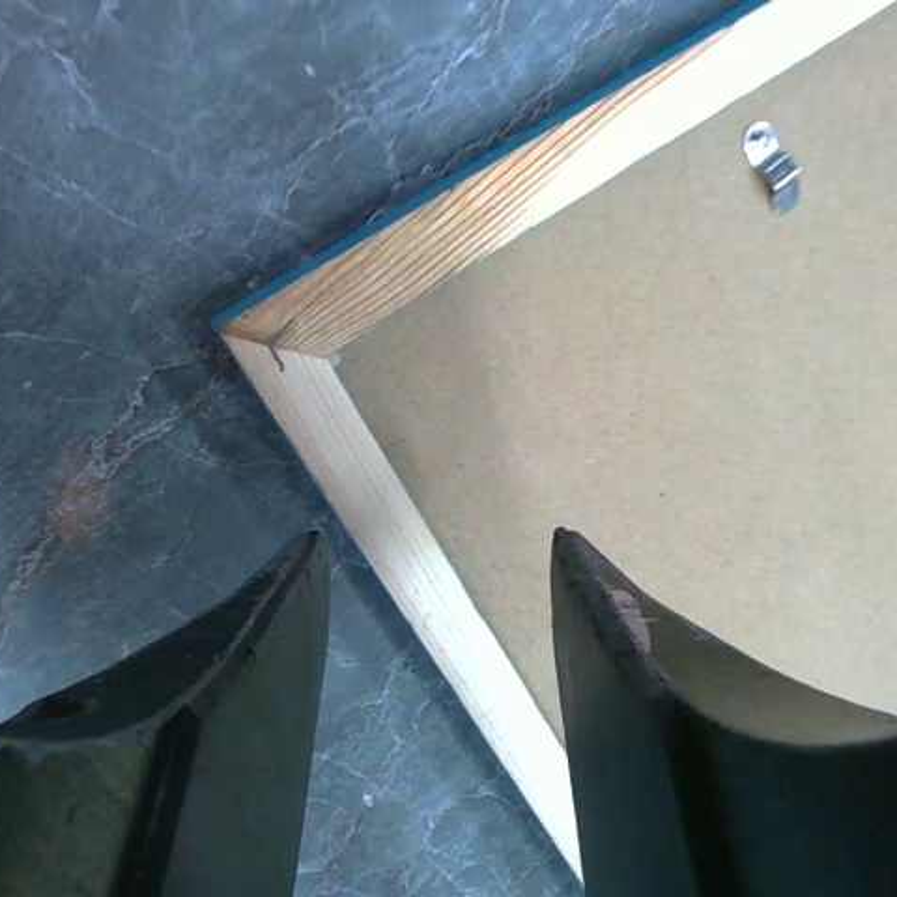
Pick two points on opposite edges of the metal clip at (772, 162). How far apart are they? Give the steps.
Real size ≈ 2.2 cm
Opposite edges: (752, 124), (795, 204)
Size in the image = √((795 − 752)² + (204 − 124)²) = 91 px
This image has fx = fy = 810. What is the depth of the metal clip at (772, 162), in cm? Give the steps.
Depth = focal length × real size ÷ size in the image = 810 × 2.2 ÷ 91 = 19.6 cm
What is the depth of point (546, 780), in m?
0.208
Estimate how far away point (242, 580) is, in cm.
18.0
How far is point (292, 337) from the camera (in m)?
0.158
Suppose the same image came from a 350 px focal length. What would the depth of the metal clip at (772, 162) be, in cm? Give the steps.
Depth = focal length × real size ÷ size in the image = 350 × 2.2 ÷ 91 = 8.5 cm
